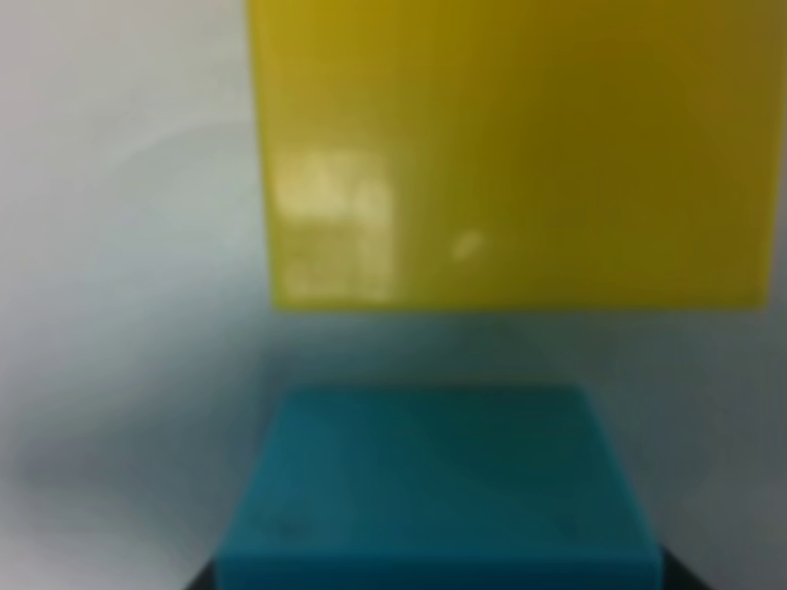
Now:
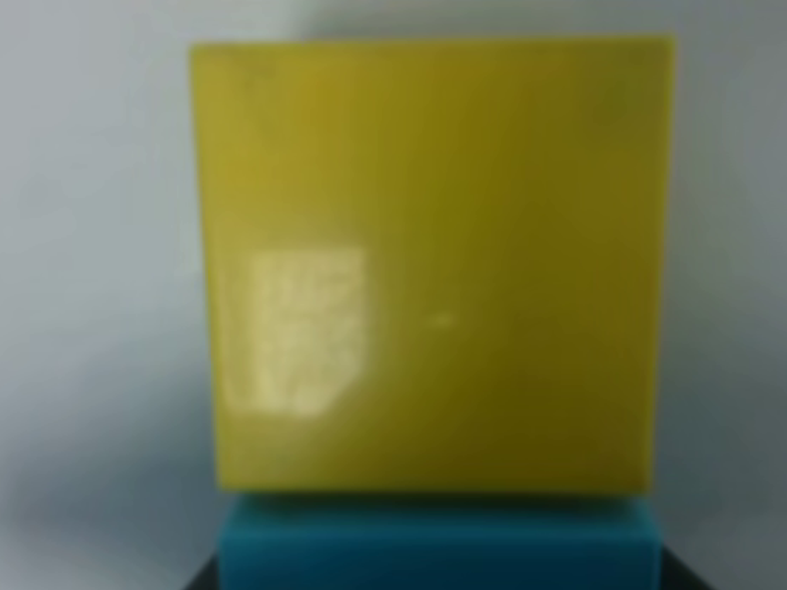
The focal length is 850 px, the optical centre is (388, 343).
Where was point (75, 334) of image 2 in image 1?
[111, 138]
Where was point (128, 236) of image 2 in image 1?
[172, 23]
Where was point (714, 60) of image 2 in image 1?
out of view
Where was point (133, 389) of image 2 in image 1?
[174, 204]
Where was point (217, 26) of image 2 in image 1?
out of view
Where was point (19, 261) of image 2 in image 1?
[49, 49]
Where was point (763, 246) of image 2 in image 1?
out of view
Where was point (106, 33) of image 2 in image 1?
out of view
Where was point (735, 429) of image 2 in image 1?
out of view
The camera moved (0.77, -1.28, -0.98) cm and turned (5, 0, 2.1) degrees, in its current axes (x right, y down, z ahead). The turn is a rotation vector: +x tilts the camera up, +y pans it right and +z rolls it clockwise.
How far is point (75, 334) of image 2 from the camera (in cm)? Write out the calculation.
Same point in image 1: (111, 138)
Lens distortion: small
With the camera's turn undone = (111, 138) rotated by (-5, 0, -2.1) degrees = (110, 225)
Parallax in y = 225 - 334 = -109 px
Pixels from centre = 225 - 343 = -118 px
Depth = (focal length × move down - pixels from centre × move ahead) / parallax = (850 × (-1.28) - (-118) × (-0.98)) / (-109) = (-1088 - 115.64) / (-109) = -1203.64 / (-109) = 11.0 cm
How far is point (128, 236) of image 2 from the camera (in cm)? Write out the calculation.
Same point in image 1: (172, 23)
Lens distortion: small
With the camera's turn undone = (172, 23) rotated by (-5, 0, -2.1) degrees = (168, 113)
Parallax in y = 113 - 236 = -123 px
Pixels from centre = 113 - 343 = -230 px
Depth = (focal length × move down - pixels from centre × move ahead) / parallax = (850 × (-1.28) - (-230) × (-0.98)) / (-123) = (-1088 - 225.4) / (-123) = -1313.4 / (-123) = 10.7 cm
